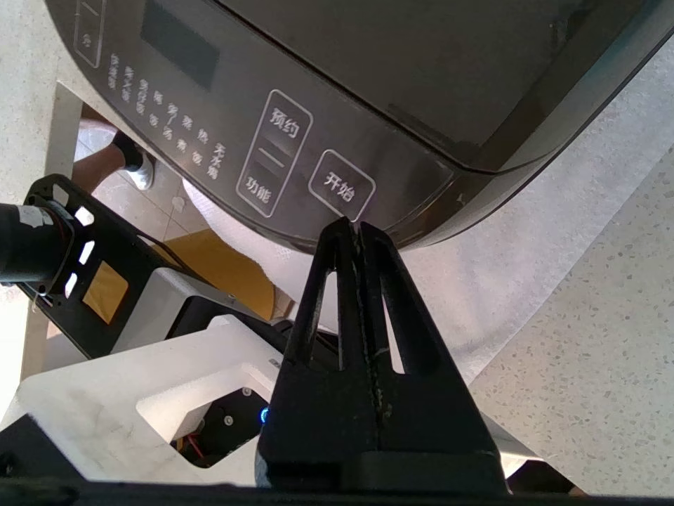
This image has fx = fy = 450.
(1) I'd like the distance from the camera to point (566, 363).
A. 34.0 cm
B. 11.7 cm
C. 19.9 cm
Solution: A. 34.0 cm
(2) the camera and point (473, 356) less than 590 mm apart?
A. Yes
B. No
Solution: A. Yes
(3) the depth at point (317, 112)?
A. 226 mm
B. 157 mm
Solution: B. 157 mm
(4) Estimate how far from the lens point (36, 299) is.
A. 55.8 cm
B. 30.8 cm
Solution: A. 55.8 cm
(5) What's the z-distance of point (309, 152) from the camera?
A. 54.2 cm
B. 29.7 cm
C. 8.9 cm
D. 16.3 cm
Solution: D. 16.3 cm
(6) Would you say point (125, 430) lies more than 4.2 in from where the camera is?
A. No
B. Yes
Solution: B. Yes
